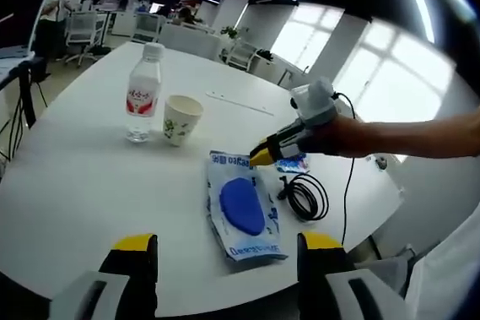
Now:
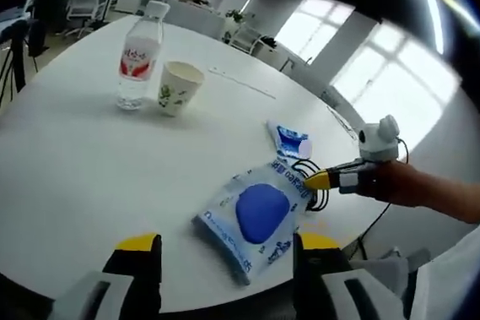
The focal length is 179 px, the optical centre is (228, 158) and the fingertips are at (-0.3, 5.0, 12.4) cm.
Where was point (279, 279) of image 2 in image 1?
[284, 282]
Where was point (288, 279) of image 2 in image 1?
[294, 283]
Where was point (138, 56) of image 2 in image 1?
[142, 96]
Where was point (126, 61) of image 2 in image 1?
[132, 100]
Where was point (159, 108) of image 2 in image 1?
[165, 139]
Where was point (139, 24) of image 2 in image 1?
[139, 65]
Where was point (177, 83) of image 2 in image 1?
[179, 117]
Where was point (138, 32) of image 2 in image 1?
[139, 72]
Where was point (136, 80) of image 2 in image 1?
[142, 116]
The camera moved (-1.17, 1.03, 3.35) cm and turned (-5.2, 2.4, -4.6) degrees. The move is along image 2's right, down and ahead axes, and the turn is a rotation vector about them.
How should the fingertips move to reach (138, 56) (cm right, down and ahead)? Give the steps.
Match in image 1: (142, 96)
Lens distortion: too large to triangulate
Depth by eye ≈ 18.9 cm
Right of the camera ≈ -12.0 cm
Down from the camera ≈ -13.7 cm
From the fingertips = (right, down, depth) − fingertips = (-12.0, -13.7, 18.9) − (-0.3, 5.0, 12.4) = (-11.7, -18.7, 6.5) cm
Would the fingertips close on that exact spot? no
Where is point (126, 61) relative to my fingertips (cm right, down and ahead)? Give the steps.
Match in image 1: (132, 100)
Lens distortion: too large to triangulate
Depth by eye ≈ 19.0 cm
Right of the camera ≈ -14.0 cm
Down from the camera ≈ -13.5 cm
From the fingertips = (right, down, depth) − fingertips = (-14.0, -13.5, 19.0) − (-0.3, 5.0, 12.4) = (-13.7, -18.5, 6.6) cm
Would the fingertips close on that exact spot? no
